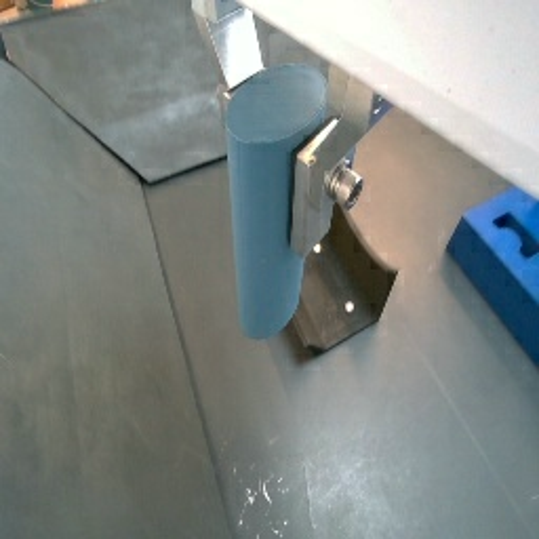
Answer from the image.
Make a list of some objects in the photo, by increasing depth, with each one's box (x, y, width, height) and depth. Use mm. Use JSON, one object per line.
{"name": "blue plastic block", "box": [448, 189, 91, 175], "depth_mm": 386}
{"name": "black metal bracket", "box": [293, 204, 105, 150], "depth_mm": 406}
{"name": "black rubber mat", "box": [2, 0, 223, 183], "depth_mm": 491}

